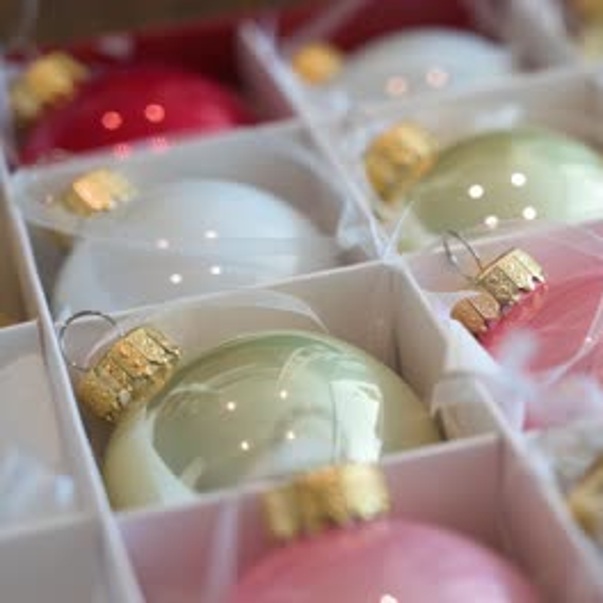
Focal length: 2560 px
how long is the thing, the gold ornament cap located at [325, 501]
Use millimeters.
Approximately 21 mm

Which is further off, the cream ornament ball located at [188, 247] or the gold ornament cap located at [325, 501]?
The cream ornament ball

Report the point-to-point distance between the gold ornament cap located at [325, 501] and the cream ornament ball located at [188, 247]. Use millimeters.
Approximately 106 mm

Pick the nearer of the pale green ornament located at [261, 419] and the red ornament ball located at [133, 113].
The pale green ornament

